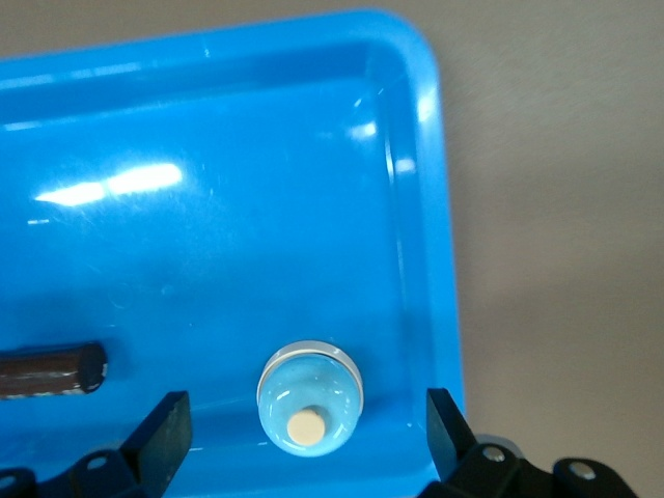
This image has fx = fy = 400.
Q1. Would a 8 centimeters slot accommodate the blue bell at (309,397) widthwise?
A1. Yes

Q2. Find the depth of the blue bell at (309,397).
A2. 0.217 meters or so.

